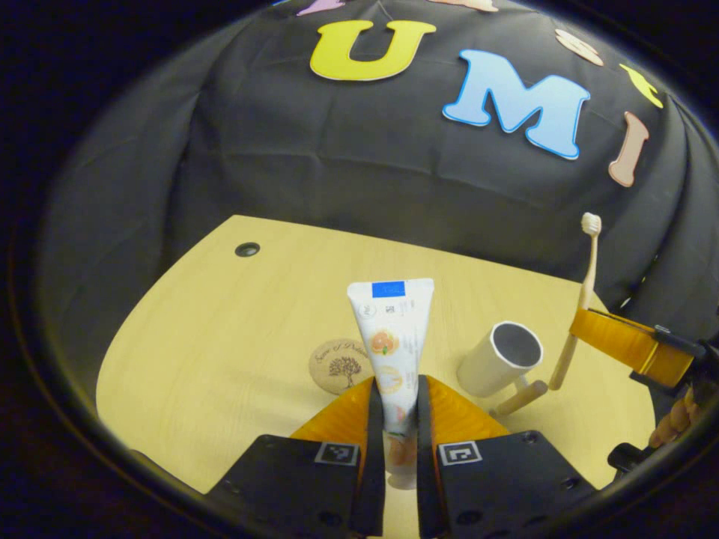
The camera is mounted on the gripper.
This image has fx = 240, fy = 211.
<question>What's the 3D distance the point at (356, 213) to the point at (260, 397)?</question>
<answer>The distance is about 59.9 cm.</answer>
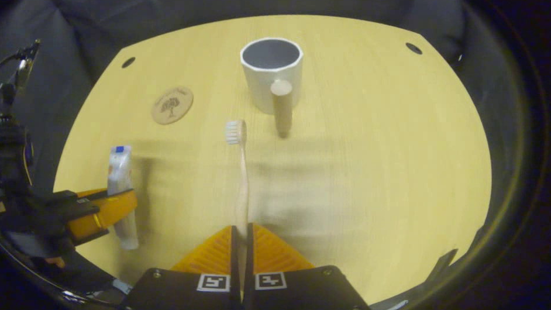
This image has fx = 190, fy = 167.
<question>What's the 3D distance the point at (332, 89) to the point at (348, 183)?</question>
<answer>The distance is about 17.8 cm.</answer>
